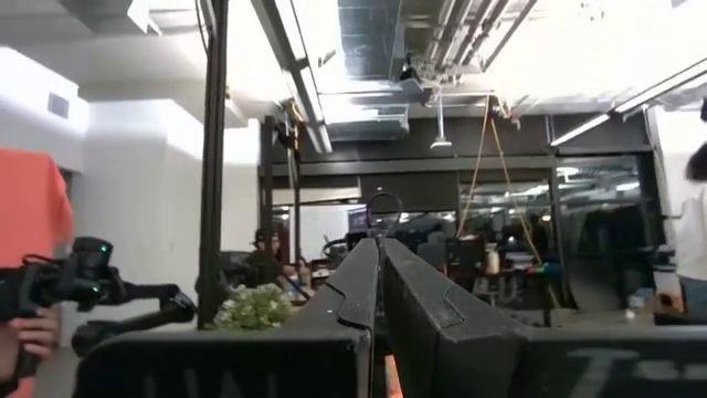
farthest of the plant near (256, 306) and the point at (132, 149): The point at (132, 149)
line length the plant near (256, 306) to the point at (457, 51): 3.22m
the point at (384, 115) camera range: 4.01m
